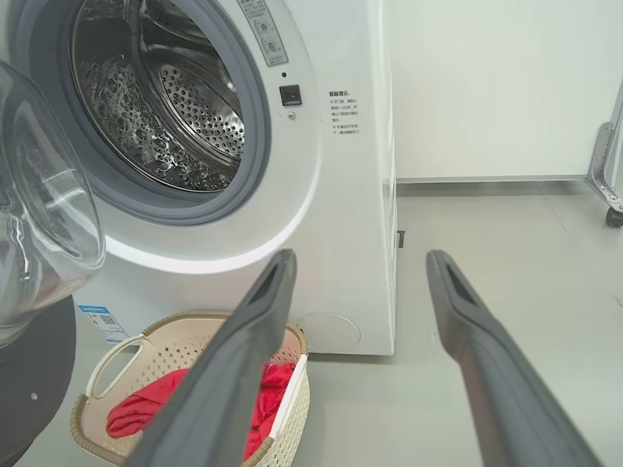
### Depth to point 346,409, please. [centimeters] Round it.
From where the picture was taken, point 346,409 is about 52 cm away.

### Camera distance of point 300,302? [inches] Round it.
Relative to the camera, point 300,302 sits at a depth of 20 in.

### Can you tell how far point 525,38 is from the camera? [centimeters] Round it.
The depth of point 525,38 is 71 cm.

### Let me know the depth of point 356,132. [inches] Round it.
The z-distance from the camera to point 356,132 is 14 in.

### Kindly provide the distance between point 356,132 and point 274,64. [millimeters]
A straight line from point 356,132 to point 274,64 would be 106 mm long.

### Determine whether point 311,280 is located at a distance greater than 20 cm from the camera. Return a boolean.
True

